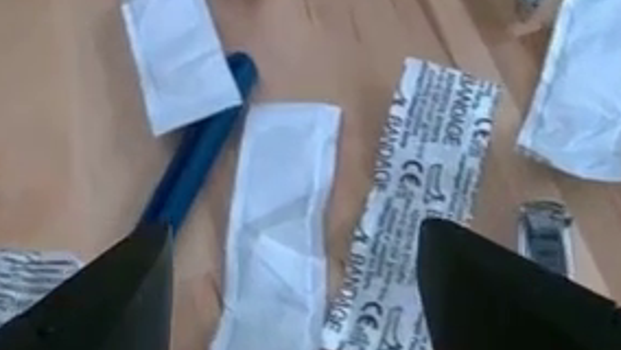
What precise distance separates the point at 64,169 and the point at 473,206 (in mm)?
123

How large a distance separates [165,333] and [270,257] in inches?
3.93

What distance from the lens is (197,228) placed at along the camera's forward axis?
205 millimetres

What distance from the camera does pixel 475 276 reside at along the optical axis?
3.50 inches

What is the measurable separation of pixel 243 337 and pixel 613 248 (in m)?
0.096

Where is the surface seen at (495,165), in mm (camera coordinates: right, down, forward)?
(50, -3, 202)

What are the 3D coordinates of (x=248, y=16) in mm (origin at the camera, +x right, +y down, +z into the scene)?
(-21, -53, 234)

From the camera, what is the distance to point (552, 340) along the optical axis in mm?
74

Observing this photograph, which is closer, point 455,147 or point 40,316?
point 40,316

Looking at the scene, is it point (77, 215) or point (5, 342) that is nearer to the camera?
point (5, 342)

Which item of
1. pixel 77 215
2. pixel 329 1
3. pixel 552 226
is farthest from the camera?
pixel 329 1

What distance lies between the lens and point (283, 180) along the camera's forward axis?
0.671 feet

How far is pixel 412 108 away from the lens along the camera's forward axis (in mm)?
208

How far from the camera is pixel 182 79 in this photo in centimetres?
21.3

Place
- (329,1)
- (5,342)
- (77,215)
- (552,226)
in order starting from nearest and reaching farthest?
(5,342) → (552,226) → (77,215) → (329,1)

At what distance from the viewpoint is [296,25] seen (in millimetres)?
230

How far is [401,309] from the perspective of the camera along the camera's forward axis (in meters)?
0.185

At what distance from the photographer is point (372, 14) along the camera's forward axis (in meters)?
0.228

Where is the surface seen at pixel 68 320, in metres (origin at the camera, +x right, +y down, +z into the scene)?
(-0.025, 0.015, 0.071)

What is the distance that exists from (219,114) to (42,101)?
0.067 m

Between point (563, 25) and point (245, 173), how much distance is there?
0.103 m

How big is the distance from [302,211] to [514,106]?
0.068m

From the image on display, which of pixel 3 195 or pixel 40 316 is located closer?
pixel 40 316
